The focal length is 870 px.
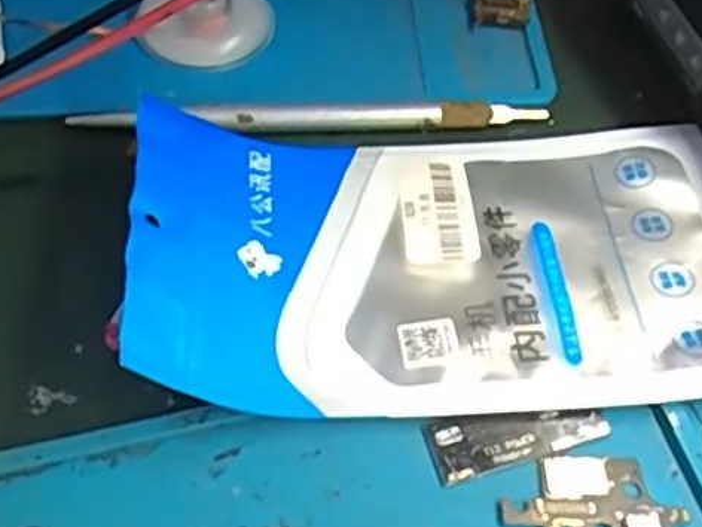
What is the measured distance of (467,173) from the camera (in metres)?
0.259

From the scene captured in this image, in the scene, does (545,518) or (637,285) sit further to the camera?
(637,285)

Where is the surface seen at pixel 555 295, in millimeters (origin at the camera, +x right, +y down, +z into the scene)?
(54, 8, 233)

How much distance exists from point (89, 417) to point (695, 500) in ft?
0.483

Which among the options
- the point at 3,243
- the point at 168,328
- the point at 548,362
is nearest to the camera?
the point at 168,328

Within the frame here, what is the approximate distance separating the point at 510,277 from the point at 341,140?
0.068 m

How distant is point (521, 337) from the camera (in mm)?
226

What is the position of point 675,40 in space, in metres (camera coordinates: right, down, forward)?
(0.093, -0.064, 0.249)

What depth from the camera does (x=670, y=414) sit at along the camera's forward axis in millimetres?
218

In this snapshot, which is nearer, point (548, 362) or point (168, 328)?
point (168, 328)

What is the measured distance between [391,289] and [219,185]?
0.056m

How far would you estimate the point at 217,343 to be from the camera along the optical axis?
0.691ft

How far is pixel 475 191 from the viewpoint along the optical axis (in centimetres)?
25.4

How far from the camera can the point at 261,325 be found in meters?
0.222

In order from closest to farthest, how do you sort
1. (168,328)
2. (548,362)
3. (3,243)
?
(168,328)
(548,362)
(3,243)

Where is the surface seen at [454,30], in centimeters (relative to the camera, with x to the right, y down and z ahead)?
(3.5, -7.8, 29.0)

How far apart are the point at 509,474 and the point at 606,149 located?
0.106 meters

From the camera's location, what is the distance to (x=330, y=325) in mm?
226

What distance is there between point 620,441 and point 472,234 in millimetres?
66

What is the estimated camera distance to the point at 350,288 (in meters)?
0.234

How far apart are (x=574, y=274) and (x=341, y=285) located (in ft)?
0.207

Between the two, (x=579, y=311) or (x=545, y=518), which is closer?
(x=545, y=518)

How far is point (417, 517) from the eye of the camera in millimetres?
207
